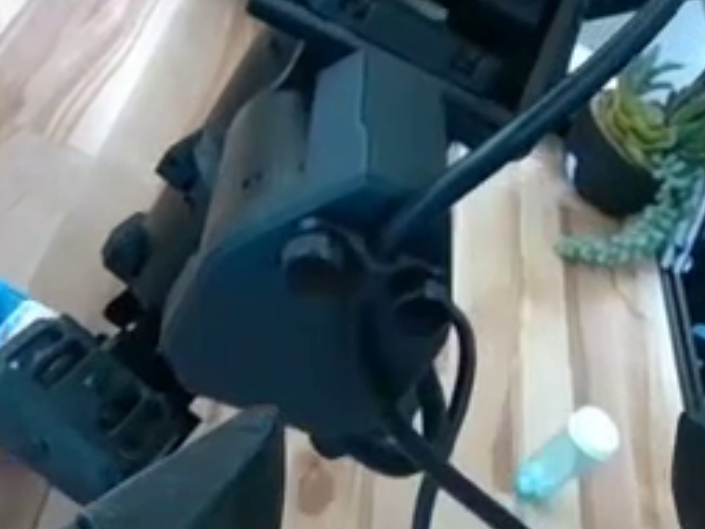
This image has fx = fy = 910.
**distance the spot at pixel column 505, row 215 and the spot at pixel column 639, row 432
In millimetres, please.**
178

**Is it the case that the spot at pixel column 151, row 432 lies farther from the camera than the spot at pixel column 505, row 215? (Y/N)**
N

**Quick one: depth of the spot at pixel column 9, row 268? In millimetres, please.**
424

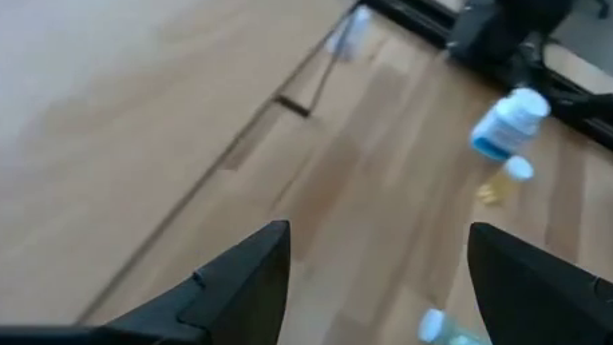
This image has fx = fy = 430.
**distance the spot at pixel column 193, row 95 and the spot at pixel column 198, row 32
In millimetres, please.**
52

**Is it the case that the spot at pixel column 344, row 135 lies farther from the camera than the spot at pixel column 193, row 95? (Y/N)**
Y

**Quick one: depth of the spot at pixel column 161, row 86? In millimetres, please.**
248

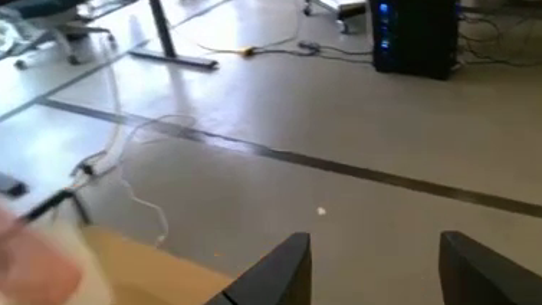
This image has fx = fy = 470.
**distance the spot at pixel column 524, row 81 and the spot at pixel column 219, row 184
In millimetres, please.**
1753

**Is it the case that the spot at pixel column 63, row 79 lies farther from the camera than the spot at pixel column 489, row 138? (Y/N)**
Y

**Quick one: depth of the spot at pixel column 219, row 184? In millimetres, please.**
2074

